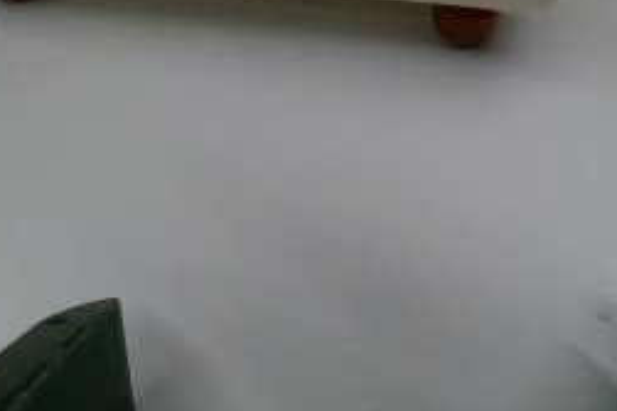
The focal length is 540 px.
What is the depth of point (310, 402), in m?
0.117
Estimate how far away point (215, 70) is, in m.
0.155
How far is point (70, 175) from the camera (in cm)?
14.0
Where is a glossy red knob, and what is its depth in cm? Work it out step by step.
Position in the image: (463, 25)
Edge pixels: (437, 24), (493, 29)
Size in the image = sqrt((493 - 437)^2 + (29 - 24)^2) = 56 px
True size: about 1.6 cm
Depth = focal length * true size / size in the image = 540 * 1.6 / 56 = 15.4 cm
